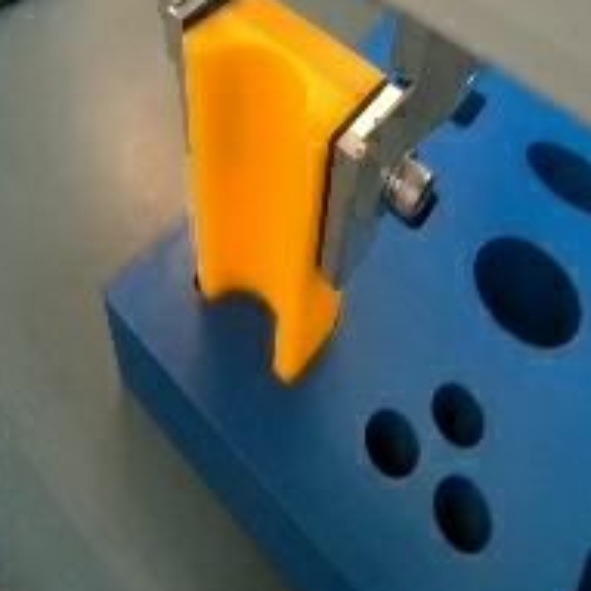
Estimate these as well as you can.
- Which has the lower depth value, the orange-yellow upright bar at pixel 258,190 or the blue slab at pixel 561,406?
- The orange-yellow upright bar
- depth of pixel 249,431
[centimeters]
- 16.2 centimetres
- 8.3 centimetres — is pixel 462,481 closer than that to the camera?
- No
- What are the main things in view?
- A yellow-orange piece, a metal gripper, a blue block with holes, and a grey surface
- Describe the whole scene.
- A metal gripper is holding a yellow-orange piece with a curved notch in its lower end, at the corner of a blue block. The block has several dark holes in its top and sits on a plain grey surface.
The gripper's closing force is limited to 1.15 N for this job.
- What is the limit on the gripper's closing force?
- The closing force is limited to 1.15 N.
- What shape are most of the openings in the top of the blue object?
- Round holes
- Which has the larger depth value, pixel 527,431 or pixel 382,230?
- Pixel 382,230
